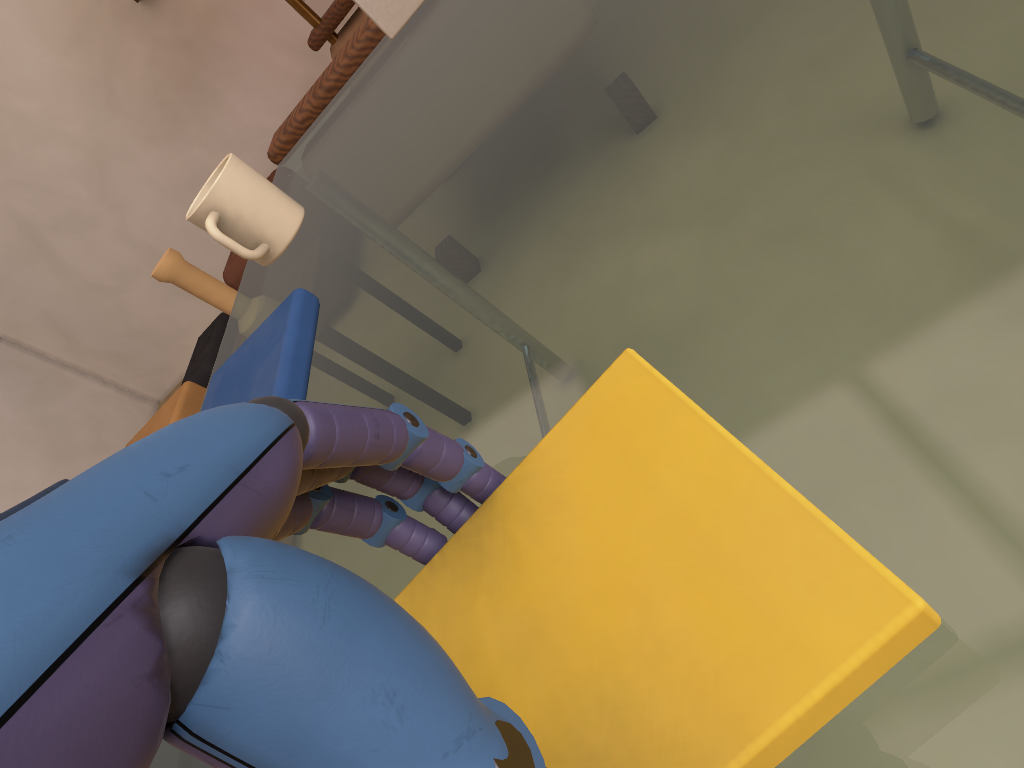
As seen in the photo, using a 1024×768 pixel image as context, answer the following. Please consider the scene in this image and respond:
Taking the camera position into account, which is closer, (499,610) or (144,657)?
(144,657)

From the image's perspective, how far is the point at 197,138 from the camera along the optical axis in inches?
121.04

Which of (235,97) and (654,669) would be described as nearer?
(654,669)

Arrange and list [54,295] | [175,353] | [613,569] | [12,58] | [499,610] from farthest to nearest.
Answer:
[175,353] > [54,295] > [12,58] > [499,610] > [613,569]

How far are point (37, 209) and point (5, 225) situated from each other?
0.228 metres

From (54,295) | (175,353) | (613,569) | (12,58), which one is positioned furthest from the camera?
(175,353)

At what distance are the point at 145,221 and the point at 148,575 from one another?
4.003 metres

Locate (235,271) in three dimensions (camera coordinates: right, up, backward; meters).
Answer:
(-1.142, 0.465, -2.383)

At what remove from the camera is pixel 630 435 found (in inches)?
6.94

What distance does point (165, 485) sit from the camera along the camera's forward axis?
85mm

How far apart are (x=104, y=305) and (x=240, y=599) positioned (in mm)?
4478

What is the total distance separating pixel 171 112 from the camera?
9.741 feet

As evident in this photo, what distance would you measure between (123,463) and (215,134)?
3608 millimetres

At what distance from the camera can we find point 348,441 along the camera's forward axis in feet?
0.487

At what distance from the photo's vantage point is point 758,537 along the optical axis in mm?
136

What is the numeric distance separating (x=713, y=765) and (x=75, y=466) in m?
4.544

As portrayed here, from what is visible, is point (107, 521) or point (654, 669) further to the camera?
point (654, 669)

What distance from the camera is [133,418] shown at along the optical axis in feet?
13.576

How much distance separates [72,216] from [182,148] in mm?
807

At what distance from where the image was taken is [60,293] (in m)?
3.596

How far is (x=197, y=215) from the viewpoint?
0.618m

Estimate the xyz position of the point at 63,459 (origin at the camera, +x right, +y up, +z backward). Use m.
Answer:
(-2.823, -0.475, -3.631)

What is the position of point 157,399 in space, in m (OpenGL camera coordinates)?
(-2.654, -0.116, -4.318)
